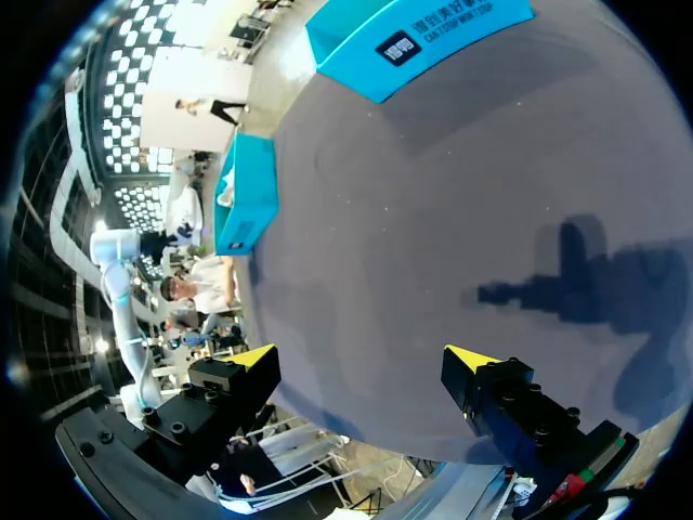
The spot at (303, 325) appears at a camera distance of 54.5 cm.
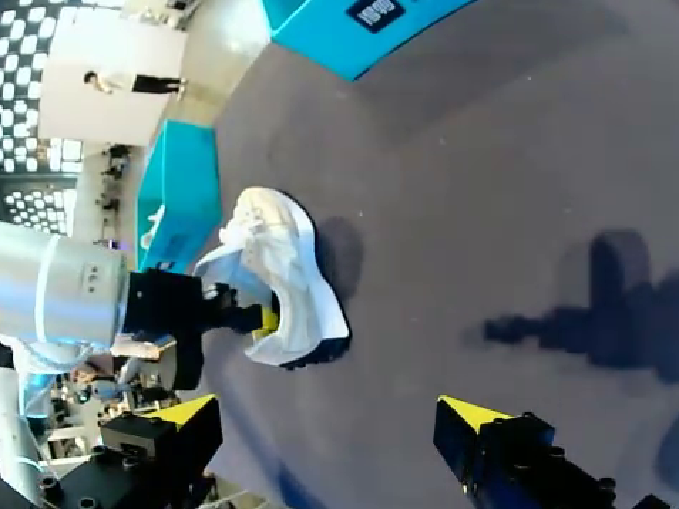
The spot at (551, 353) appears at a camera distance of 20.6 cm.
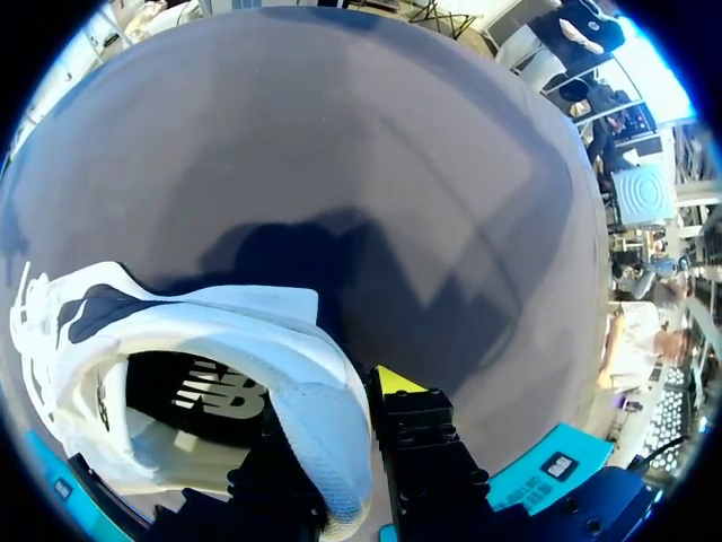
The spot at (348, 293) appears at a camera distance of 15.4 cm.
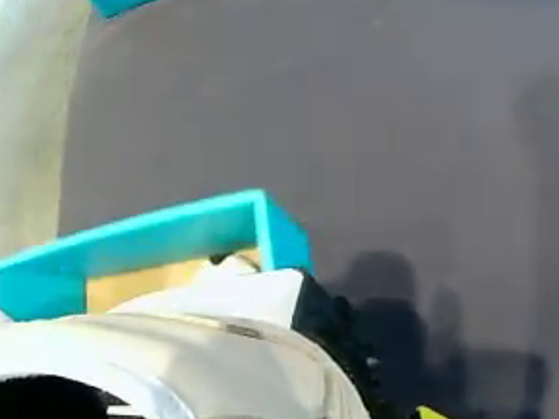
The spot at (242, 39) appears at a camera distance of 49.4 cm.
